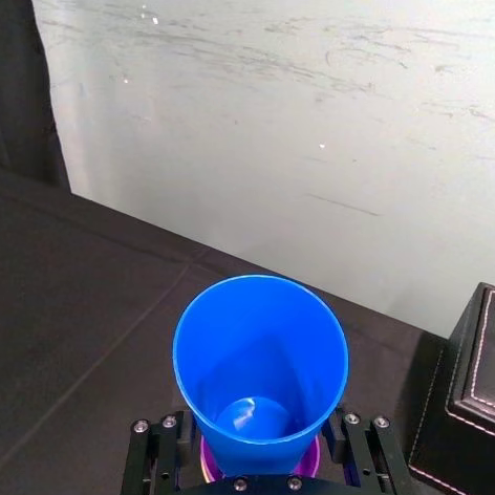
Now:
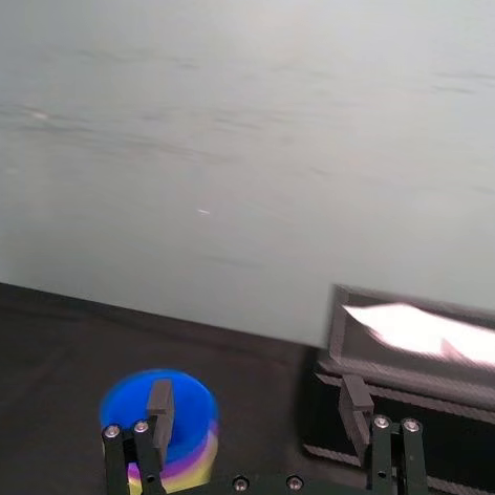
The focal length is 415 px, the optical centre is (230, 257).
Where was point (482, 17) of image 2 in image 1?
out of view
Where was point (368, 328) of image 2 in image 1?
out of view
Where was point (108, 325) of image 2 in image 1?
[210, 273]
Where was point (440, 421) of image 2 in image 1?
out of view
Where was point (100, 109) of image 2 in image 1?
[220, 16]
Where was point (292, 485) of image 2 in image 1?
on the gripper
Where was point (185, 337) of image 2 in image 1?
hidden
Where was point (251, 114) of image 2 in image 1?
[401, 32]
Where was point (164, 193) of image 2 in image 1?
[281, 120]
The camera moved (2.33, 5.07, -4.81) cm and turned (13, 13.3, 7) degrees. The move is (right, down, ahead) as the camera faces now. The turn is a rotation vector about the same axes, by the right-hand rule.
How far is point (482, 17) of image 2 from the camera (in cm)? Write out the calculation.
In image 1: out of view, so can't triangulate
Depth by eye ≈ 50.4 cm
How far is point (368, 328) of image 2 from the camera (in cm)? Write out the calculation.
In image 1: out of view, so can't triangulate
Depth by eye ≈ 33.2 cm
